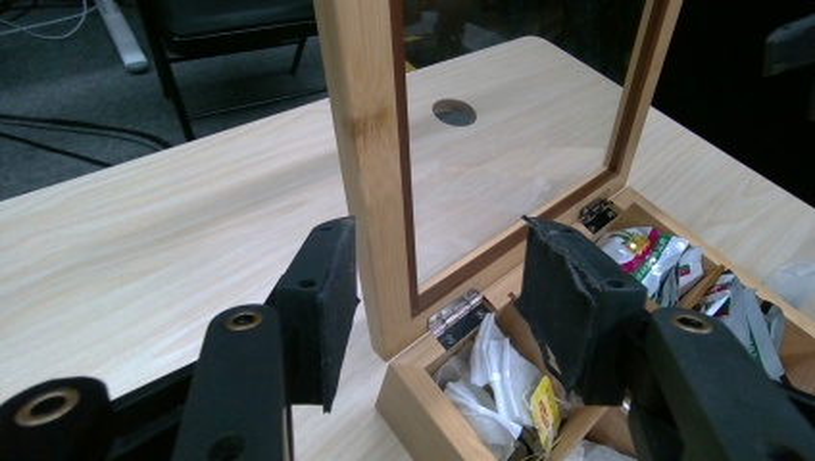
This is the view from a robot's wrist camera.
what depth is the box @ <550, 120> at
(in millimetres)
223 mm
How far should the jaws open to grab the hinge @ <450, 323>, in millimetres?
16 mm
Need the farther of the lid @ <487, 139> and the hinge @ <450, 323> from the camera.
the hinge
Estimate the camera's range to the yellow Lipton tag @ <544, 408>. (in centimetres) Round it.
21 cm
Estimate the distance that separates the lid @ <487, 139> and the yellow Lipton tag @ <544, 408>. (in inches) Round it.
5 in
